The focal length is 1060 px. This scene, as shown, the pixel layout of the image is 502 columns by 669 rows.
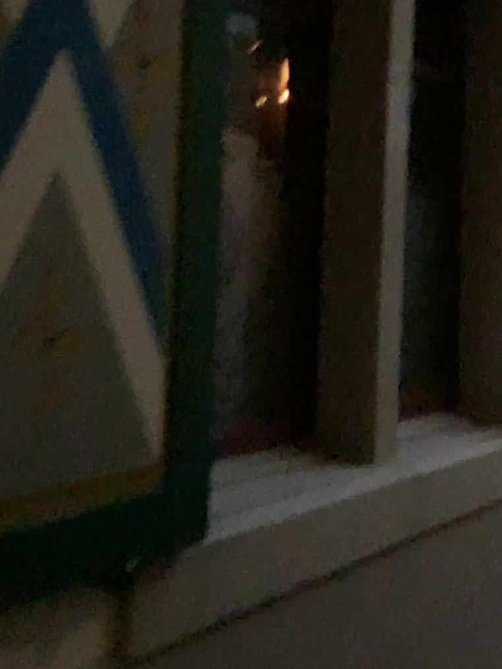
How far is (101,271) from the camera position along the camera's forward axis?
1544 millimetres

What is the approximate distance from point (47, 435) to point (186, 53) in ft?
2.09

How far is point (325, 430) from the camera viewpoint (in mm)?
2505

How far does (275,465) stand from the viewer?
2373 millimetres

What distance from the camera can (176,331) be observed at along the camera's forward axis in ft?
5.62

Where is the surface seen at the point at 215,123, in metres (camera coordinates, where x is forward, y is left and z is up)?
(1.75, 0.06, 0.35)

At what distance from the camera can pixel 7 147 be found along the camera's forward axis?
138cm

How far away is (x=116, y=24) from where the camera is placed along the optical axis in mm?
1524

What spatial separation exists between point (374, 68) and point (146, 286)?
41.7 inches

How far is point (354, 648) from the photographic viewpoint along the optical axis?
92.1 inches

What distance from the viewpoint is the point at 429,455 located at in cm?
270

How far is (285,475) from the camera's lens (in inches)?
91.5

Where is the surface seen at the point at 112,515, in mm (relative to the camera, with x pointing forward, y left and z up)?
(1594, 205, -265)

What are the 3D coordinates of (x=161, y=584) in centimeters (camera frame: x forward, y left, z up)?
(178, 15, -41)
